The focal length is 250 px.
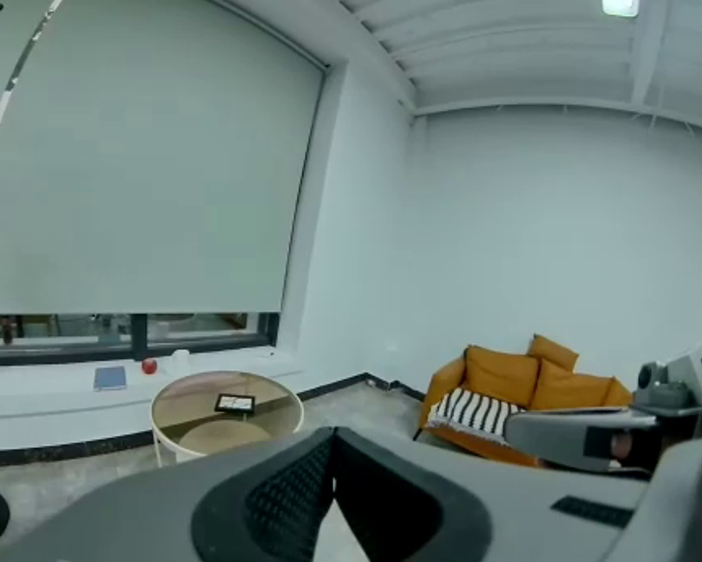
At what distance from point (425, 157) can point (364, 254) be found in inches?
46.13

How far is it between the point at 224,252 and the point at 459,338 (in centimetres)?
186.6

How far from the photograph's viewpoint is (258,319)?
6.024 ft

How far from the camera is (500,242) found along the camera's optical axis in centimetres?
183.6

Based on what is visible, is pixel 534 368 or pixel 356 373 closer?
pixel 534 368

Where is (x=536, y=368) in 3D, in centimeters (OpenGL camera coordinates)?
(130.9, -57.4, -145.2)

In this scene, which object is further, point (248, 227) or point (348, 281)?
point (348, 281)

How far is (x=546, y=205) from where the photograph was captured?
164.6cm

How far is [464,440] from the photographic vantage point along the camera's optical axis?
48.37 inches

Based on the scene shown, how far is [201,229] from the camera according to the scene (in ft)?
3.885

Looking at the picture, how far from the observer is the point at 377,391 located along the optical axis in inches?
84.82

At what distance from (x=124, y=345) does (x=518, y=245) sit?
8.896ft

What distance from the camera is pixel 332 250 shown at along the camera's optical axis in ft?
5.574

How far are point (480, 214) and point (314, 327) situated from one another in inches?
63.81

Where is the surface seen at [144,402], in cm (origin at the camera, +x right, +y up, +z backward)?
(-98.5, -55.9, -86.3)

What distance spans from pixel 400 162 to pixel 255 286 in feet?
5.632

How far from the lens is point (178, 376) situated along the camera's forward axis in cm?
102.4

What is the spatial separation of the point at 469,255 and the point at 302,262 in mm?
1348

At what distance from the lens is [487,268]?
1881 millimetres

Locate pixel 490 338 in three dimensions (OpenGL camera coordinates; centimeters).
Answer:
(112.0, -44.0, -180.7)

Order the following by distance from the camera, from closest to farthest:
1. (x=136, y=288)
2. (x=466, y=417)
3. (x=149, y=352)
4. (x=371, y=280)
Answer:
(x=136, y=288) < (x=149, y=352) < (x=466, y=417) < (x=371, y=280)

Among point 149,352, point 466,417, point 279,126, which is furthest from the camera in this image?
point 279,126

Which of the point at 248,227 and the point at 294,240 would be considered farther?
the point at 294,240
